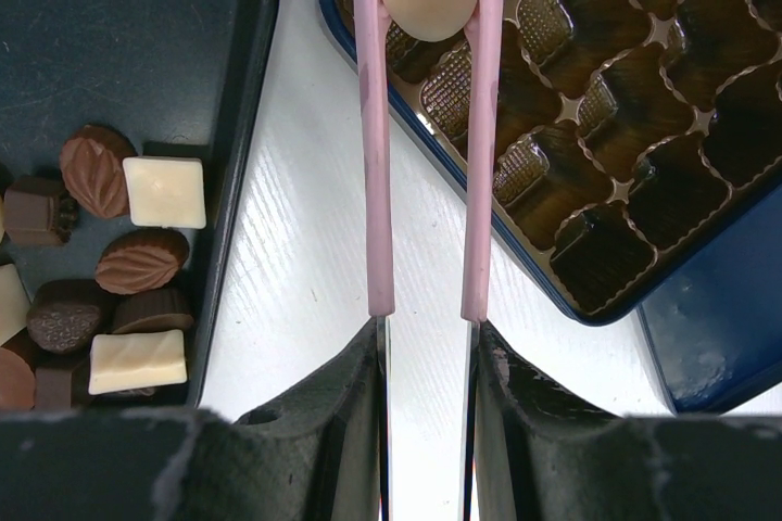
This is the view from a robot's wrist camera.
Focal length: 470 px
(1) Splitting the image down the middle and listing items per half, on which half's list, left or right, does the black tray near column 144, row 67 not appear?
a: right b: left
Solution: a
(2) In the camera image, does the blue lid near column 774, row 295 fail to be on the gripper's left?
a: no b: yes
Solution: b
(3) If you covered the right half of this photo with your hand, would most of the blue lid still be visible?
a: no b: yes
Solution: a
